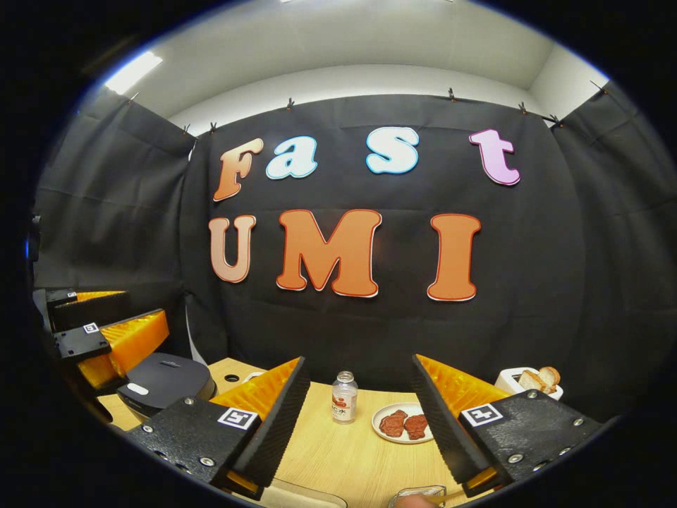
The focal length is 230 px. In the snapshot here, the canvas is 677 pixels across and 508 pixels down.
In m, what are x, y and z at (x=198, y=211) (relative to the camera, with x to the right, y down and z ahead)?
(-0.659, -0.227, 0.899)

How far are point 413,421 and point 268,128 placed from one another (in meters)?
1.330

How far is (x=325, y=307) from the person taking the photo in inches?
28.66

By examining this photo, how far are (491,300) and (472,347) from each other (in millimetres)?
185

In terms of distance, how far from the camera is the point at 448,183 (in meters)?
0.644

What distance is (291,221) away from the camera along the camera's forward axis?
782mm

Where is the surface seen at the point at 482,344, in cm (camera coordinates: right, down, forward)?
(46.5, 33.7, 57.3)

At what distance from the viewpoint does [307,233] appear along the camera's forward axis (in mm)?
761

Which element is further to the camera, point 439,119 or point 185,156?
point 185,156

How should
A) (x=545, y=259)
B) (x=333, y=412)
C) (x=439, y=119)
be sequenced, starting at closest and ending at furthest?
(x=333, y=412), (x=545, y=259), (x=439, y=119)

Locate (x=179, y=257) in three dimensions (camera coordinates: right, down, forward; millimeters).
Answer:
(-797, 13, 928)

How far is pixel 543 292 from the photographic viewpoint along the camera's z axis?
51.9cm

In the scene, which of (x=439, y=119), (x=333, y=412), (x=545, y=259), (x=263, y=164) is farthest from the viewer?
(x=263, y=164)

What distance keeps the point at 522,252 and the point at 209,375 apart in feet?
3.118

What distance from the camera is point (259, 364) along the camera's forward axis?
2.626 feet

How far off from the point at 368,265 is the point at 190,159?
1127mm

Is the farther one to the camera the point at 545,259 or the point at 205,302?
the point at 205,302

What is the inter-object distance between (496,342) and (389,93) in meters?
1.206

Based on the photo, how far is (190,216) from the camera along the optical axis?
0.908 meters

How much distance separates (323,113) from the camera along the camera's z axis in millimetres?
788

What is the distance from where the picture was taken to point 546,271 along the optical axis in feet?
1.710

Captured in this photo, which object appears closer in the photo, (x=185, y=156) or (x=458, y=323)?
(x=458, y=323)

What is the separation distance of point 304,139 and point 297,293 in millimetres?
679
